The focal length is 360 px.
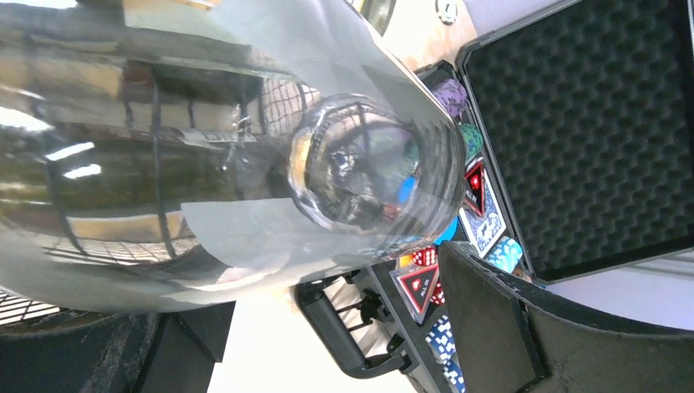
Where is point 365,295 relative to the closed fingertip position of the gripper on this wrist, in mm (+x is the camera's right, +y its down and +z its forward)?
(22, 74, 196)

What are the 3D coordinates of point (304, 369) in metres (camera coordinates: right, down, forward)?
(-0.041, 0.164, 0.338)

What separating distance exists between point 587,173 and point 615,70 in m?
0.120

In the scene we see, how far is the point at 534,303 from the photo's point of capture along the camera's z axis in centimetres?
8.1

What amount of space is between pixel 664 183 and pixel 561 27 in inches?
8.82

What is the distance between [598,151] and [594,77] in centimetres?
9.0

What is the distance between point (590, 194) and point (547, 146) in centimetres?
8.9

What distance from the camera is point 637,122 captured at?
38.8cm

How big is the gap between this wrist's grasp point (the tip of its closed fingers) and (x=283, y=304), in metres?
0.198

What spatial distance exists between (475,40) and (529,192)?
19.9cm

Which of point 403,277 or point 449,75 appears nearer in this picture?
point 403,277

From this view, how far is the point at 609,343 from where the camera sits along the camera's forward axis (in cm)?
5.2

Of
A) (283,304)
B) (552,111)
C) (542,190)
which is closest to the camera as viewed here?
(283,304)

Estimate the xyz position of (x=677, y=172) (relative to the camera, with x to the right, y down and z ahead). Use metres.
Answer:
(0.374, -0.030, 0.397)

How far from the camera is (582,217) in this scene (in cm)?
45.3

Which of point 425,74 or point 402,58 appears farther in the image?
point 402,58

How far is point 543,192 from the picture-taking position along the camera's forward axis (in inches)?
17.55

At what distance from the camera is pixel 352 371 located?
0.347 metres

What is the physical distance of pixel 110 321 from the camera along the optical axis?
69 millimetres

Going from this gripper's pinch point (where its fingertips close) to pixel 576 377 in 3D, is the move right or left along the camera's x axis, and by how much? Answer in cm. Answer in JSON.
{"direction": "right", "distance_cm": 4.3}

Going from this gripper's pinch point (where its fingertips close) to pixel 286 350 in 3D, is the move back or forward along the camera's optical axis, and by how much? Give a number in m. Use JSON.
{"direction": "forward", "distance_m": 0.177}

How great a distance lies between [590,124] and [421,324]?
297 mm

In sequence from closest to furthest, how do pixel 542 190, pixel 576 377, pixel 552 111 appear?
pixel 576 377 < pixel 552 111 < pixel 542 190

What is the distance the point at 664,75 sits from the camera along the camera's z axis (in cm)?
36.0

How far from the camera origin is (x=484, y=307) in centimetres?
9.9

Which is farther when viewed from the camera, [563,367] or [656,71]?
[656,71]

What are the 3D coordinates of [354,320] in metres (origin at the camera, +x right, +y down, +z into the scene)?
(0.007, 0.120, 0.348)
